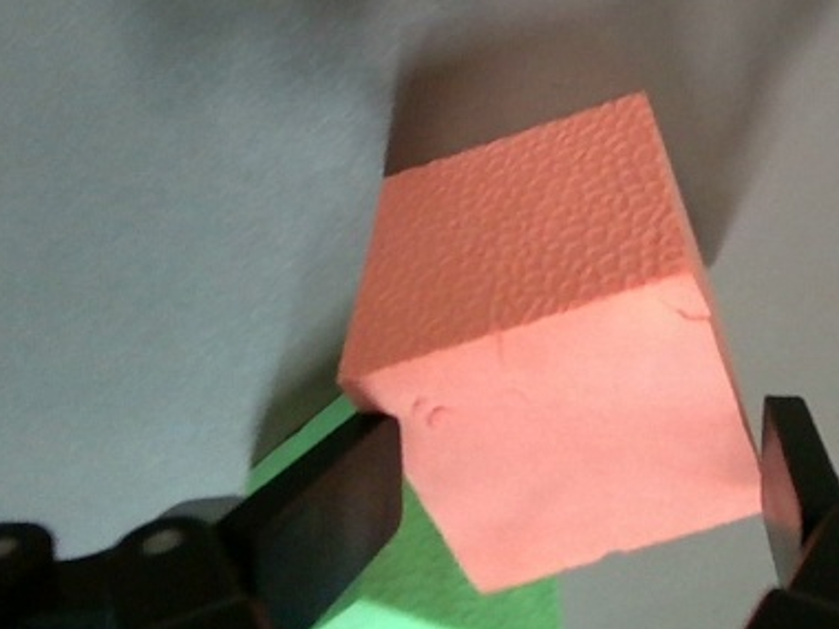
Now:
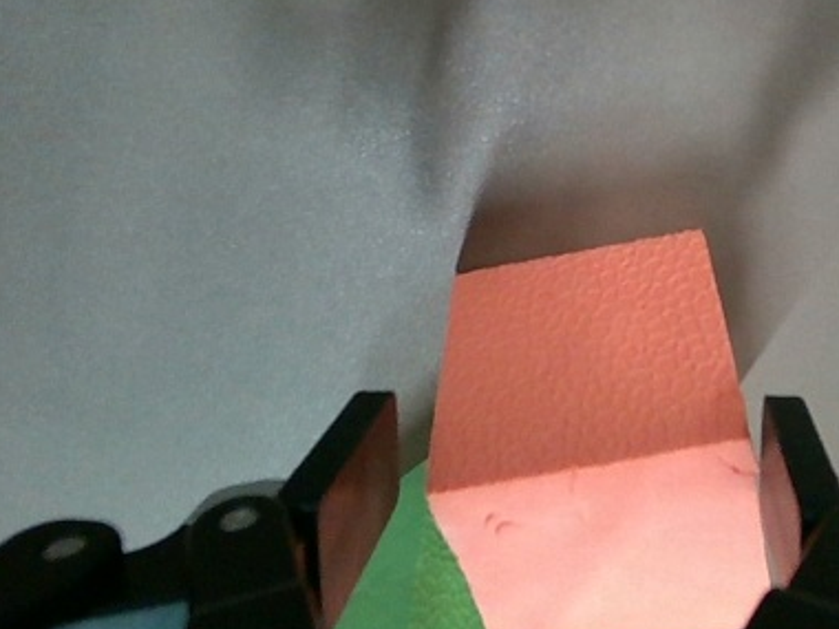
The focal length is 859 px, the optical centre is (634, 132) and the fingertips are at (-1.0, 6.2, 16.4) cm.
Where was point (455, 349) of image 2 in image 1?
[380, 243]
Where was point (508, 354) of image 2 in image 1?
[435, 237]
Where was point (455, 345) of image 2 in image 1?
[380, 239]
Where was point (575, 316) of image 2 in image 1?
[507, 192]
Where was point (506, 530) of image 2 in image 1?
[439, 418]
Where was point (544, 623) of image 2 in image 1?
[507, 528]
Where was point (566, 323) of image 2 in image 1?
[497, 199]
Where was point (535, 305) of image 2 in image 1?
[465, 190]
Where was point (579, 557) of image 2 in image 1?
[528, 442]
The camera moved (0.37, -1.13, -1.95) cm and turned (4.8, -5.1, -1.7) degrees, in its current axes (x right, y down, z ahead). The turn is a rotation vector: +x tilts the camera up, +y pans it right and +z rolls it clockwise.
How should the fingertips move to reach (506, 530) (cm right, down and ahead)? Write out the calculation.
In image 1: (439, 418)
Lens distortion: too large to triangulate
Estimated depth ≈ 14.9 cm
Right of the camera = (x - centre x) * depth / focal length = (506 - 634) * 14.9 / 859 = -2.2 cm
Down from the camera = (y - centre y) * depth / focal length = (530 - 132) * 14.9 / 859 = 6.9 cm
Offset = (right, down, depth) - fingertips = (-2.2, 6.9, 14.9) - (-1.0, 6.2, 16.4) = (-1.2, 0.7, -1.5) cm
Between the fingers? yes
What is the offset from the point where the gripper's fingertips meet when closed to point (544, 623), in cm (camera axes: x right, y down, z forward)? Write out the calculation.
In image 1: (507, 528)
Lens distortion: small, but the parallax is too slight for a reliable depth
Estimated depth ≈ 16.3 cm
Right of the camera = (x - centre x) * depth / focal length = (544 - 634) * 16.3 / 859 = -1.7 cm
Down from the camera = (y - centre y) * depth / focal length = (623 - 132) * 16.3 / 859 = 9.3 cm
Offset = (right, down, depth) - fingertips = (-1.7, 9.3, 16.3) - (-1.0, 6.2, 16.4) = (-0.7, 3.1, -0.1) cm
Between the fingers? no
